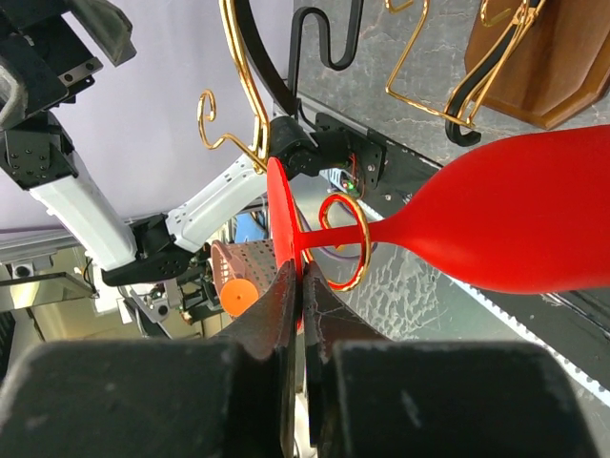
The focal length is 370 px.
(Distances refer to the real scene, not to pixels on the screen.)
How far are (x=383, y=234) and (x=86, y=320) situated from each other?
16.069ft

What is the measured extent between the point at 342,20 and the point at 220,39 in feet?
0.928

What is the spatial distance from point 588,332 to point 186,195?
2.575ft

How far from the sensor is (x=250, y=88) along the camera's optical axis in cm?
21.5

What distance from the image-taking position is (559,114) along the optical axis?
1.023 feet

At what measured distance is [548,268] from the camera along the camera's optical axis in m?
0.151

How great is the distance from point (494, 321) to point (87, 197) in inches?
19.87

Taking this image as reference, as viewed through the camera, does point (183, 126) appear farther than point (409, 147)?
Yes

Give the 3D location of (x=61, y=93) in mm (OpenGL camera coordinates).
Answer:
(-194, 108, -293)

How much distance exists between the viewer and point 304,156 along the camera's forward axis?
542 mm

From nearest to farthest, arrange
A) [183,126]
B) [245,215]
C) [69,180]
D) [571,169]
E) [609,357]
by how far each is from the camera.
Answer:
[571,169]
[609,357]
[69,180]
[183,126]
[245,215]

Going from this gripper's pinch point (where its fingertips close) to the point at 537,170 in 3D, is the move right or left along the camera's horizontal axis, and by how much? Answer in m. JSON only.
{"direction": "right", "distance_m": 0.097}

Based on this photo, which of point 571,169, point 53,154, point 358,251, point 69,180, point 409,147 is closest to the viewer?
point 571,169

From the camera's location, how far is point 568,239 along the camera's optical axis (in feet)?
0.478

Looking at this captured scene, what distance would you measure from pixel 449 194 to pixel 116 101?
0.723 m

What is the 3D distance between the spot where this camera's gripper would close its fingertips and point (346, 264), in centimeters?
56.1

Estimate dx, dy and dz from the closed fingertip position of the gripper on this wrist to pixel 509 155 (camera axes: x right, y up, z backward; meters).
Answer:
(0.090, 0.049, -0.010)

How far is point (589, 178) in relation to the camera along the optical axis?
14.6 centimetres

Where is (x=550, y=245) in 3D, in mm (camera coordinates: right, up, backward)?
(98, -6, -148)

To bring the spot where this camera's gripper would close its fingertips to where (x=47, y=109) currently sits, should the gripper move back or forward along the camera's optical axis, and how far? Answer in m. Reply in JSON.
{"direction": "forward", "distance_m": 0.144}

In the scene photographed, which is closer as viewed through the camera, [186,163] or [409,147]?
[409,147]

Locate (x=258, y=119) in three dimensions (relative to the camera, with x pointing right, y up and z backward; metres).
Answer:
(-0.029, 0.070, -0.235)

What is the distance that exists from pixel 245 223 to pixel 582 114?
0.945 metres

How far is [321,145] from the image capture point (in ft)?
1.868

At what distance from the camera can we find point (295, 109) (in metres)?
0.235

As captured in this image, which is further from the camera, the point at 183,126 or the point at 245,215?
the point at 245,215

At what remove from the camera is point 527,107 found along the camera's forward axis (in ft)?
1.091
